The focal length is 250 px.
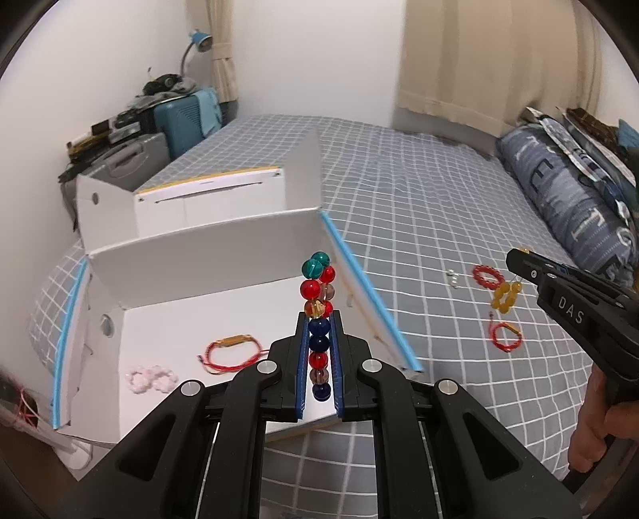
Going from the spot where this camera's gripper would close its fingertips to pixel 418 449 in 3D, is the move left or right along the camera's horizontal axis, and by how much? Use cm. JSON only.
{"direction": "right", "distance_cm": 2.3}

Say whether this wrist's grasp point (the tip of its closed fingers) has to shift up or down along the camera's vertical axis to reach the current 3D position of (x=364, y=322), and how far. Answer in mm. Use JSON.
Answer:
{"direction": "down", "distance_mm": 26}

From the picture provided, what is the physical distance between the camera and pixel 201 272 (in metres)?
0.309

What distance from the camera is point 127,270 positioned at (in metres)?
0.257

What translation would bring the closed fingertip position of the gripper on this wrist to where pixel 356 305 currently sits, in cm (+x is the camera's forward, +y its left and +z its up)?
(12.2, -4.0, -1.1)

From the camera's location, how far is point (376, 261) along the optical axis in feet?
1.387

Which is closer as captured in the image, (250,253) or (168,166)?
(250,253)

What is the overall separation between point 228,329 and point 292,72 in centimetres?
121.4

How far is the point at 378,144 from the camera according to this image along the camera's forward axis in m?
0.929

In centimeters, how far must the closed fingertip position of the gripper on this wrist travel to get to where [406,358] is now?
9.4

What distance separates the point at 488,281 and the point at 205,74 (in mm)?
1496

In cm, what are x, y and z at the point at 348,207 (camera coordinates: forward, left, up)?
(56.9, -7.3, 13.0)

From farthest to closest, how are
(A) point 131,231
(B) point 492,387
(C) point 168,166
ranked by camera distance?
(C) point 168,166 → (A) point 131,231 → (B) point 492,387

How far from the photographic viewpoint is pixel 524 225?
59.9 cm

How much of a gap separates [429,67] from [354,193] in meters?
0.787

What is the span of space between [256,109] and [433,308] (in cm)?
128.5

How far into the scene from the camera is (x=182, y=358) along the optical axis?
0.860 feet

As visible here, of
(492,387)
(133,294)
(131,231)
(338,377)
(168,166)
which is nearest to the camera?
(338,377)

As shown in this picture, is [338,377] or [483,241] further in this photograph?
[483,241]

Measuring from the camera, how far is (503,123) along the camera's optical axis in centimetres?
73.5

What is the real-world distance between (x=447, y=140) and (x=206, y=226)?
1192 millimetres

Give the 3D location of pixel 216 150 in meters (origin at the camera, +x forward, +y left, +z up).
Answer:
(0.833, 0.398, 0.435)

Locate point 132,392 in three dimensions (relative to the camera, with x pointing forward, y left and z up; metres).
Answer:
(0.212, 0.237, -0.167)

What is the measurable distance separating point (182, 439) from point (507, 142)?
138.8 cm

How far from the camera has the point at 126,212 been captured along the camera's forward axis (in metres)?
0.365

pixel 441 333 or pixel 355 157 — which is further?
pixel 355 157

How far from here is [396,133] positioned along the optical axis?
3.291 feet
